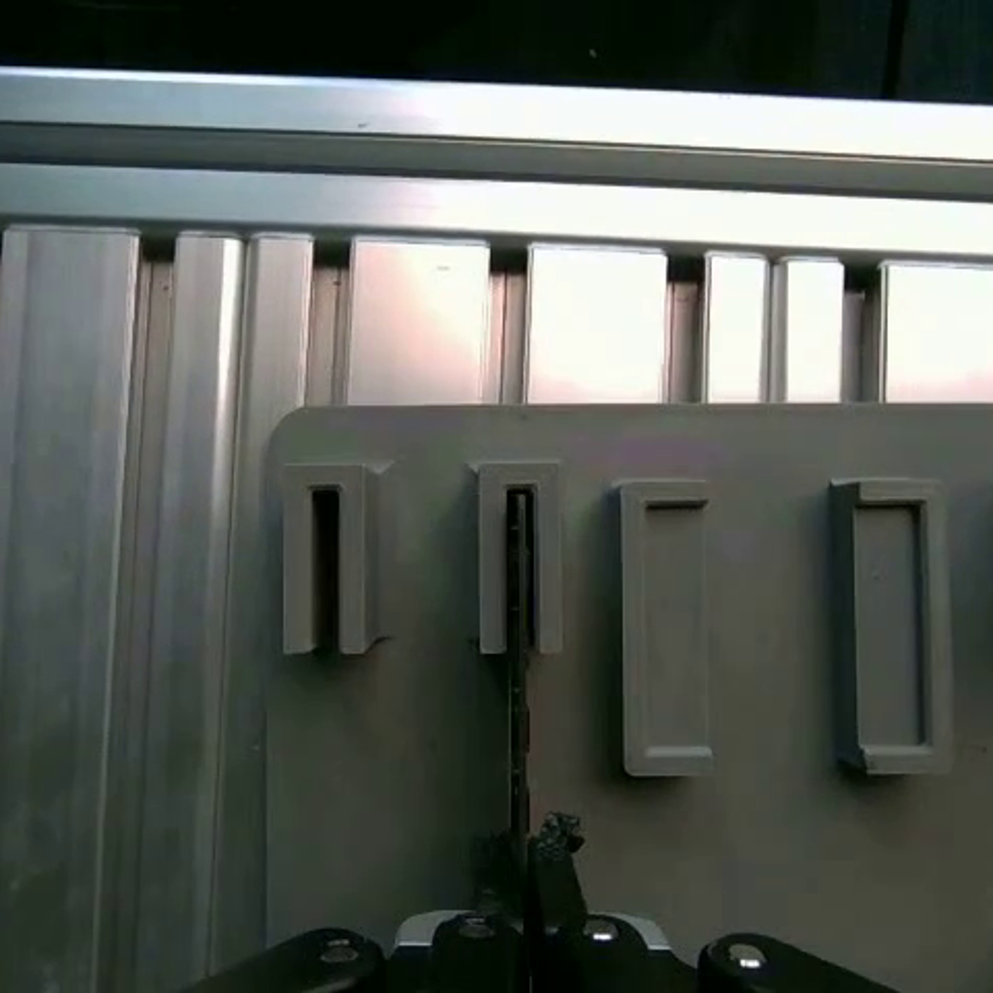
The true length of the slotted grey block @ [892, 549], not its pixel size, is 2.3 inches.
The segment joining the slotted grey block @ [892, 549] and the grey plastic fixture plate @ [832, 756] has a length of 1.8 inches.
